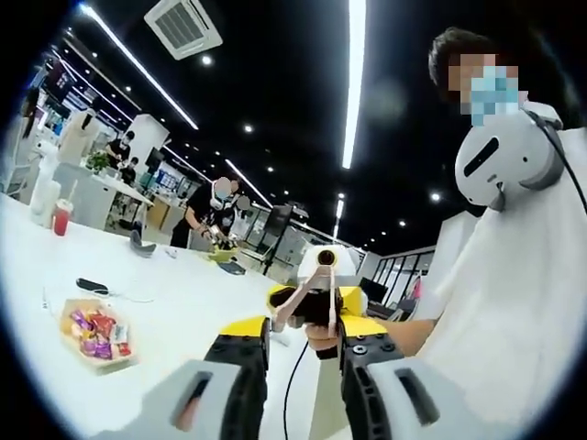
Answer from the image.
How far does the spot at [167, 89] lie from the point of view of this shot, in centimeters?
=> 228.0cm
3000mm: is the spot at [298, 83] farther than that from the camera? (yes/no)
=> no
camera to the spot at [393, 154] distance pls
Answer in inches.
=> 97.9in
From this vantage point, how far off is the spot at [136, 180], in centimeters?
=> 294.7cm
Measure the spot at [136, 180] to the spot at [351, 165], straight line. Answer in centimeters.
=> 428.7cm
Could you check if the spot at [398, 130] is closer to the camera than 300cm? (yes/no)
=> yes
